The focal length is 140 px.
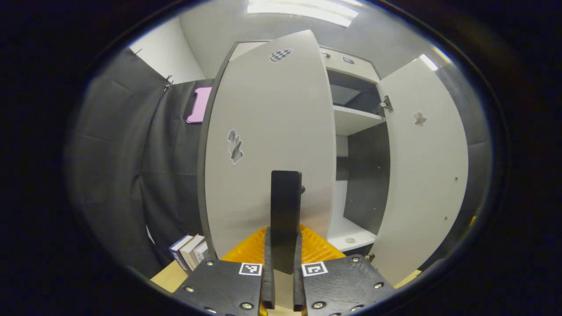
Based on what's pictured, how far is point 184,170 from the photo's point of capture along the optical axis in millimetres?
698

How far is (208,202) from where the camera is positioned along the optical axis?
0.768 feet

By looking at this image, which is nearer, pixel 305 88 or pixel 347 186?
pixel 305 88

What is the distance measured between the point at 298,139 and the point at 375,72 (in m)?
0.502

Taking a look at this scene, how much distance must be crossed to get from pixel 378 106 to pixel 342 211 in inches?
20.52

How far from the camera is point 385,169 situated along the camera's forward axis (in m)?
0.334

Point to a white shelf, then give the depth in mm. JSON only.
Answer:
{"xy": [353, 120], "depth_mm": 383}

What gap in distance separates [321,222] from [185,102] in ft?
3.535

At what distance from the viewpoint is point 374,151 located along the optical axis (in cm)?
39.5

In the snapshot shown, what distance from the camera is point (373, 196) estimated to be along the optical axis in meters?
0.379

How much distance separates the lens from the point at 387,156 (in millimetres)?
326

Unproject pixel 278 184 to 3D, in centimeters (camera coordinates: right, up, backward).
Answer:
(-0.1, -2.2, -10.8)

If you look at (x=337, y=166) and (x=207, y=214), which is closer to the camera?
(x=207, y=214)

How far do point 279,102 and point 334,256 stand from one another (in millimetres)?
194

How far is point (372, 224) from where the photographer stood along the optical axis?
0.349 metres

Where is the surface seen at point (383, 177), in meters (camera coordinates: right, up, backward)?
(0.316, -0.062, -0.339)

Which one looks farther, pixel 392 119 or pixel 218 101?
pixel 392 119

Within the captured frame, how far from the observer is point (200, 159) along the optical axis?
0.245 meters
